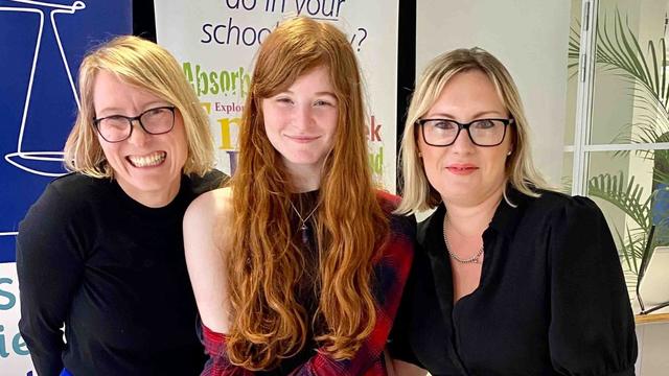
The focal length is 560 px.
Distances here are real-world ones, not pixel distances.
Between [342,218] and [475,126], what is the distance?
0.37 meters

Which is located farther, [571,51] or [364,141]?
[571,51]

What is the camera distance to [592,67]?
2980mm

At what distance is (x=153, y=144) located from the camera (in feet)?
4.41

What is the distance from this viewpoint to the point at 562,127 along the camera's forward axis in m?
2.99

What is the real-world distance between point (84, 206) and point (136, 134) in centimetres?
22

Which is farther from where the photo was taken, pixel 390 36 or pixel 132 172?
pixel 390 36

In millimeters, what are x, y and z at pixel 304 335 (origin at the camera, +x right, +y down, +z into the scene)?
(-70, 347, 1316)

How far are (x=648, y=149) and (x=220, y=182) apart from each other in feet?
8.38

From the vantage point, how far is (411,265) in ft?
4.64

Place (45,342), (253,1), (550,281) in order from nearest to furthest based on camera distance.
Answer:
(550,281), (45,342), (253,1)

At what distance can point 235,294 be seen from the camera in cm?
129

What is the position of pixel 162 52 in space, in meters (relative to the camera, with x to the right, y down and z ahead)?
(-0.43, -0.34, 1.40)

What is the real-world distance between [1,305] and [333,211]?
1.51 meters

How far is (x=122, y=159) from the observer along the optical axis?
4.45 feet

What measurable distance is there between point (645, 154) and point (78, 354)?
9.62ft

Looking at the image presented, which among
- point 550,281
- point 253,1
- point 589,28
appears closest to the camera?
point 550,281

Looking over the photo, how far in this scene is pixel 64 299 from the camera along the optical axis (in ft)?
4.59

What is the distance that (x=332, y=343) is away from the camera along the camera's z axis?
4.27ft

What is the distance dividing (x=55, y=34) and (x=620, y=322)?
2.02 metres

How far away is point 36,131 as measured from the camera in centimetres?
204

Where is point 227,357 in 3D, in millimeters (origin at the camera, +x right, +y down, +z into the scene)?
(-246, 390, 1290)

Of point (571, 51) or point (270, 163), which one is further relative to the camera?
point (571, 51)
